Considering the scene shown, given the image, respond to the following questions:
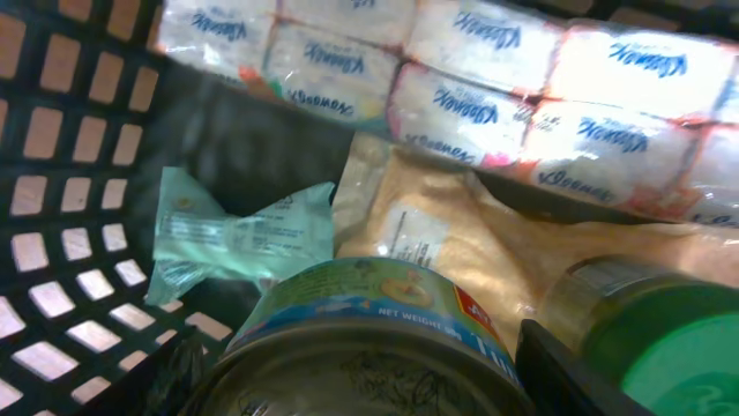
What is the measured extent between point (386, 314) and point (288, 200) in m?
0.143

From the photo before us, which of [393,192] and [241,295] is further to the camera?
[241,295]

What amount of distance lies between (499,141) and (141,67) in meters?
0.201

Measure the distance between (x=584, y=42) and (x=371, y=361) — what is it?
132 mm

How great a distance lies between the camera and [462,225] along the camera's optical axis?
19.2 cm

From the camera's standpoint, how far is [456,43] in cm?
14.1

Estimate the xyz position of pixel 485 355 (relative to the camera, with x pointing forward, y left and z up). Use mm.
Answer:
(66, -21, -26)

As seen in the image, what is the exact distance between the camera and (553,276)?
0.597 feet

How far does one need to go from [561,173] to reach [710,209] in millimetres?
49

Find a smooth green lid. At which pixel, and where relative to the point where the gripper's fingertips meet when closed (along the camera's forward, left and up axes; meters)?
(669, 358), offset (0.004, -0.081, -0.006)

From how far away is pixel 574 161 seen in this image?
138mm

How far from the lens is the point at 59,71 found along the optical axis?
17.8cm

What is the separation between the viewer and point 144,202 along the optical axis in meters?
0.239

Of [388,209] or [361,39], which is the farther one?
[388,209]

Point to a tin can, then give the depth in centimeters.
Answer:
(370,335), 6.4 centimeters

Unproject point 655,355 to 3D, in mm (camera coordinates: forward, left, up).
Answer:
(99, -77, -40)

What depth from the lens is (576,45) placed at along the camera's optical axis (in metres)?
0.131

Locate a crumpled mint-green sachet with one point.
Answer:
[231,236]

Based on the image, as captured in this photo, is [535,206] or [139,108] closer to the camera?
[535,206]

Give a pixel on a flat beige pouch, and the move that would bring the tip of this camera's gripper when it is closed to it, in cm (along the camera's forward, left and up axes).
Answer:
(439, 242), offset (10.0, -3.8, 1.6)

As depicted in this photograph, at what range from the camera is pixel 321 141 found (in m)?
0.231
